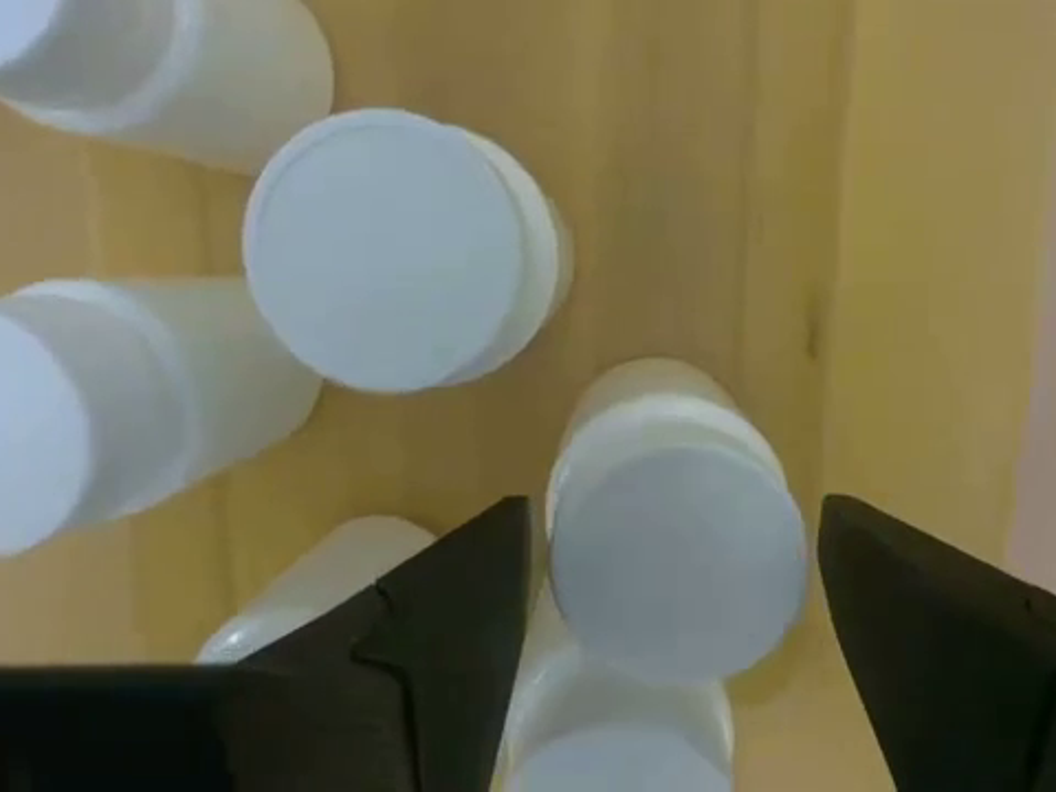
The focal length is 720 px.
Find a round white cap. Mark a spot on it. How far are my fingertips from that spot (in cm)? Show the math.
Where the fingertips would meet: at (681, 524), depth ≈ 10.9 cm
Round white cap: at (383, 234), depth ≈ 8.9 cm
Forward = object depth − fingertip depth = 8.9 − 10.9 = -2.0 cm
Right of the fingertips ≈ -3.9 cm
Down from the fingertips ≈ -3.9 cm
Straight-line distance = √(forward² + right² + down²) = √((-2.0)² + (-3.9)² + (-3.9)²) = 5.9 cm
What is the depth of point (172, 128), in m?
0.12
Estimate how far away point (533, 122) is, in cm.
15.6
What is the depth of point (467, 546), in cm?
8.5
